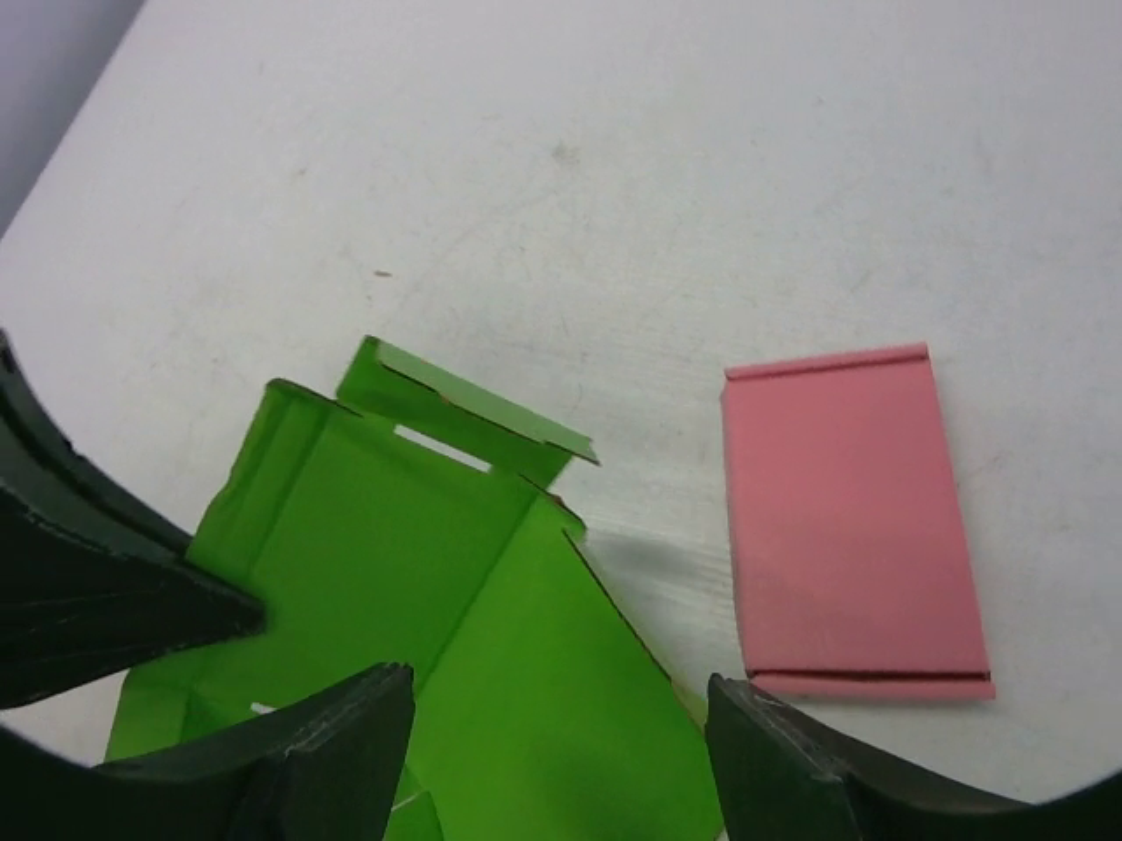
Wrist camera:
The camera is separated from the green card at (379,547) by 0.222 meters.
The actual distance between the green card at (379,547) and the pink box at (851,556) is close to 0.161 meters.
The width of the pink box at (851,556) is 0.077 meters.
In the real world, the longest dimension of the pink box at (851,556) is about 0.120 meters.
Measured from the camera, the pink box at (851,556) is 0.240 meters away.
